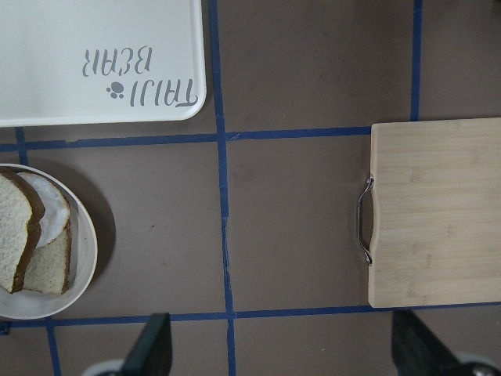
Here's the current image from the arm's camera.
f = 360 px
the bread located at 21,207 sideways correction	Left: 27 cm
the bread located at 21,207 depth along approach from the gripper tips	25 cm
